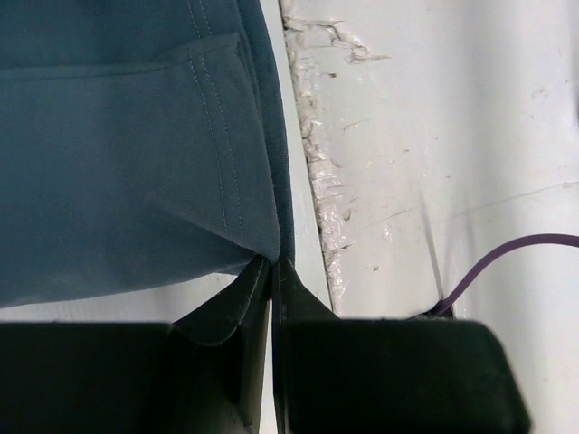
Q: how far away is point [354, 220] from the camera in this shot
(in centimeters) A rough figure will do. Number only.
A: 28
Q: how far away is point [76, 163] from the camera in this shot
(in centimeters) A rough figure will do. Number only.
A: 18
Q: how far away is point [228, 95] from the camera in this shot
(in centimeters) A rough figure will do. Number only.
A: 17
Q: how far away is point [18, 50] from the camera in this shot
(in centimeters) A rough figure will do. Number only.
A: 17
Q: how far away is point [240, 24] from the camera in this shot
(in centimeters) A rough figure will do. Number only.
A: 16
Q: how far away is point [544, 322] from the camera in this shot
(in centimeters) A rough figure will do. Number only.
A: 39
